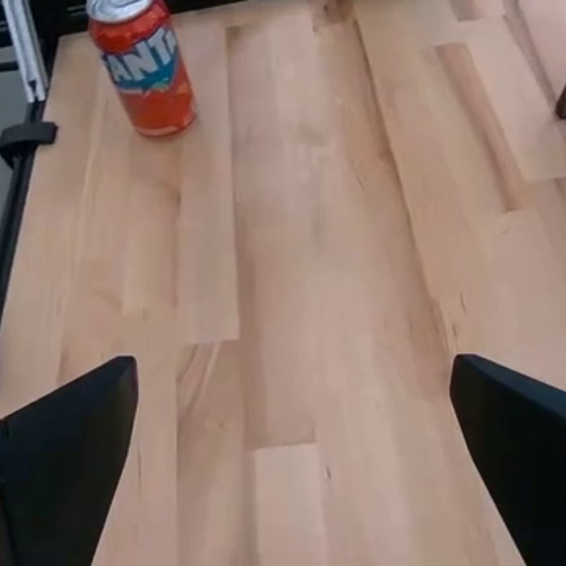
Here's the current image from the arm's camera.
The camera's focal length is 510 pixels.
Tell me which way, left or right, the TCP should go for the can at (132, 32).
Left!

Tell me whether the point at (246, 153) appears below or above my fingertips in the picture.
In the picture, the point at (246, 153) is above the fingertips.

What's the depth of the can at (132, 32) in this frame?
Around 0.386 m.

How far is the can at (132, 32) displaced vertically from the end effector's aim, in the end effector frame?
The can at (132, 32) is 0.101 m up.

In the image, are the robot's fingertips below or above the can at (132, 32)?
In the image, the robot's fingertips are below the can at (132, 32).

